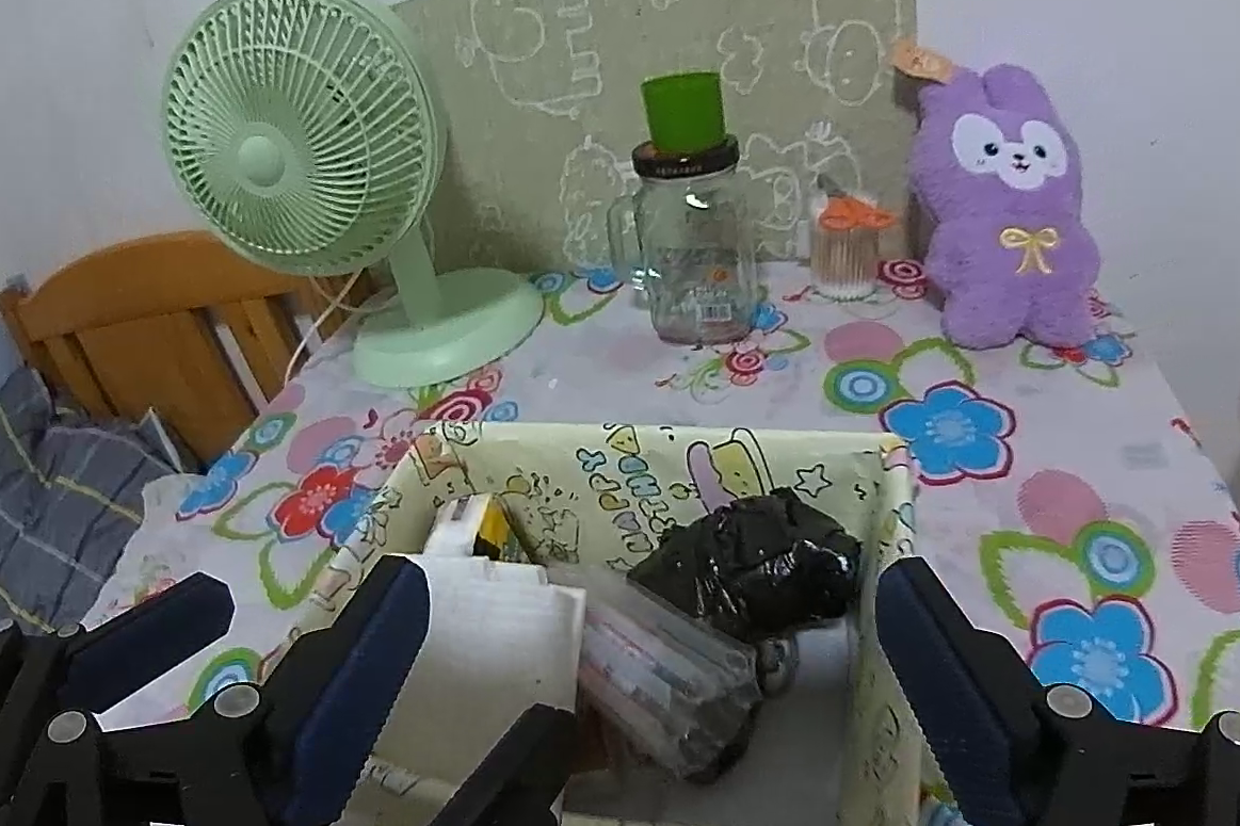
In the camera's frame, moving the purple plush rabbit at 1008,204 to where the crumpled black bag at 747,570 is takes 209 mm to the left, 188 mm down and 168 mm back.
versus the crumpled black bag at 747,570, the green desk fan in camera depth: farther
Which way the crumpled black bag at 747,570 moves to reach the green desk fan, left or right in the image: left.
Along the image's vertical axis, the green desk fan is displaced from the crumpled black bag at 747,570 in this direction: up.
